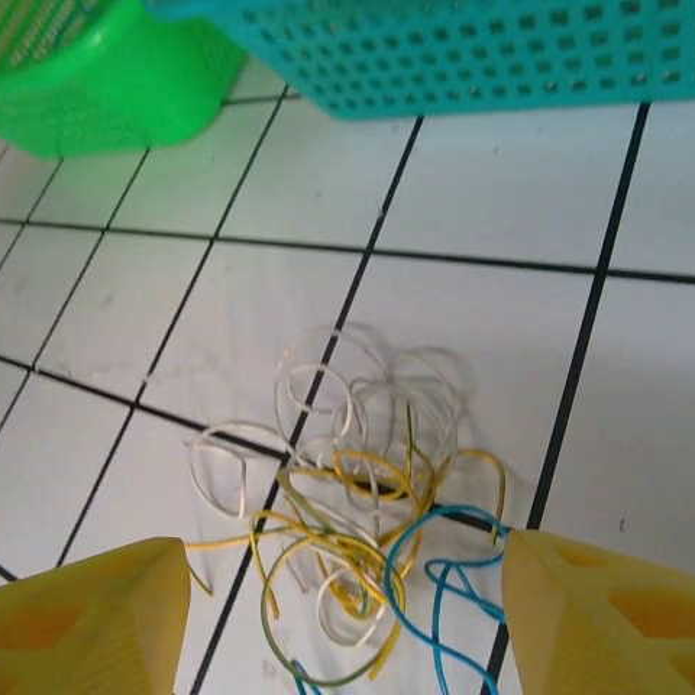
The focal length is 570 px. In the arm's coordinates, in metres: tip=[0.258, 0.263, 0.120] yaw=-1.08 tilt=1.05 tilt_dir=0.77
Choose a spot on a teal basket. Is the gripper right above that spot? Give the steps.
Teal basket: at (369, 58)
Going straight down, the gripper lands at: (496, 617)
Error right in the image ≈ -0.005 m
Error up in the image ≈ 0.208 m
Image right, in the arm's axes = (cos(yaw), sin(yaw)) = (cos(-1.08), sin(-1.08)) = (0.471, -0.882)
Image up, in the arm's axes = (-sin(yaw), cos(yaw)) = (0.882, 0.471)
Move = error right × image right + error up × image up = -0.005 × (0.471, -0.882) + 0.208 × (0.882, 0.471) = (0.181, 0.102) m
New position = tip + move = (0.258, 0.263) + (0.181, 0.102) = (0.439, 0.365) m
Length of the move = √(0.181² + 0.102²) = 0.208 m
Lined up (within 0.02 m)? 0.208 ≥ 0.02, so no
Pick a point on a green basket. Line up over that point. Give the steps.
Green basket: at (64, 78)
Going straight down, the gripper lands at: (496, 617)
Error right in the image ≈ -0.150 m
Error up in the image ≈ 0.243 m
Image right, in the arm's axes = (cos(yaw), sin(yaw)) = (cos(-1.08), sin(-1.08)) = (0.471, -0.882)
Image up, in the arm's axes = (-sin(yaw), cos(yaw)) = (0.882, 0.471)
Move = error right × image right + error up × image up = -0.150 × (0.471, -0.882) + 0.243 × (0.882, 0.471) = (0.144, 0.247) m
New position = tip + move = (0.258, 0.263) + (0.144, 0.247) = (0.402, 0.510) m
Length of the move = √(0.144² + 0.247²) = 0.286 m
Lined up to begin with (within 0.02 m)? 0.286 ≥ 0.02, so no
